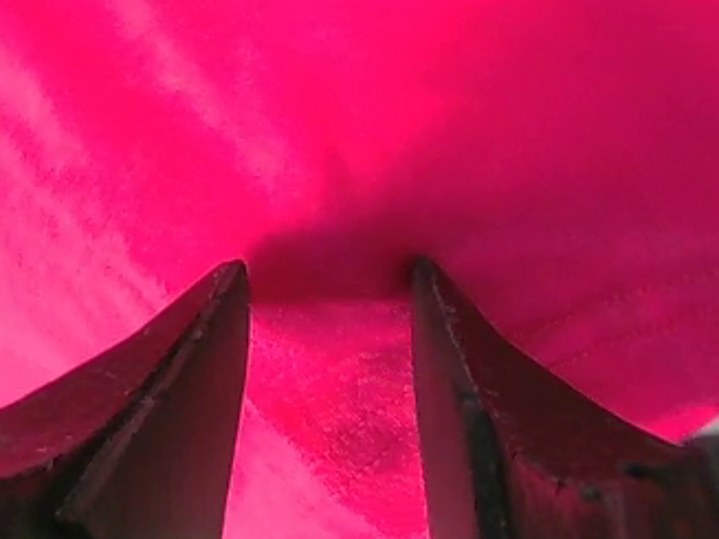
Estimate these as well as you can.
Measured in 3D, the distance from point (702, 337) to point (7, 16) is 12.1 cm.
Between point (324, 425) and point (117, 67), the lens is nearest to point (117, 67).
Point (133, 29) has a depth from the camera of 13.0 cm.
The z-distance from the camera to point (7, 16) is 13.4 cm.
The camera sees point (702, 337) at a depth of 13.6 cm.
